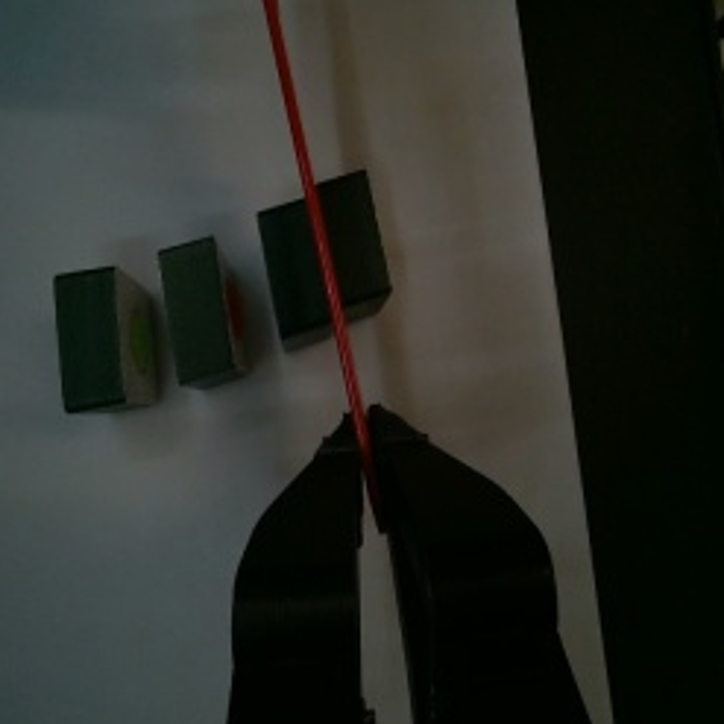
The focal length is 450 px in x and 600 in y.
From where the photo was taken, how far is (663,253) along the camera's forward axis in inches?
7.91

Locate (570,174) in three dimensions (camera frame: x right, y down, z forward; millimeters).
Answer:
(91, -62, 198)

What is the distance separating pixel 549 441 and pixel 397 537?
10.4 centimetres

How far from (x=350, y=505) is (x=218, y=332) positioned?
0.079m

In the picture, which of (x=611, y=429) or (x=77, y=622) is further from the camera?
(x=611, y=429)

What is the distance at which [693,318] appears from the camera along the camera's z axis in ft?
0.659

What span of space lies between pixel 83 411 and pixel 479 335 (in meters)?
0.148

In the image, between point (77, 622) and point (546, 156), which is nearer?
point (77, 622)

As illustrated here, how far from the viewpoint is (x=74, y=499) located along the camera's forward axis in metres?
0.172

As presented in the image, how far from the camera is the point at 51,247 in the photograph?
17.6cm

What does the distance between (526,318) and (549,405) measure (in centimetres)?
3.0

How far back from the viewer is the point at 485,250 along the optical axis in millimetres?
193

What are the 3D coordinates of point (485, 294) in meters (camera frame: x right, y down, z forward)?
(0.052, -0.021, 0.192)

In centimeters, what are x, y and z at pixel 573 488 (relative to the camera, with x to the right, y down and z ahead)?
(9.0, 4.0, 19.2)

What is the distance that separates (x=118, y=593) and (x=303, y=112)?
0.162 metres

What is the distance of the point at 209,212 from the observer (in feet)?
0.599

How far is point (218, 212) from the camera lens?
18.3 centimetres

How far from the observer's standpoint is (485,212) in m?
0.194

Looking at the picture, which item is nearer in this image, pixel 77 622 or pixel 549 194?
pixel 77 622

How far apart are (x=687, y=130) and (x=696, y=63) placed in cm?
2.4

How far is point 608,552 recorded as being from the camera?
0.192 meters
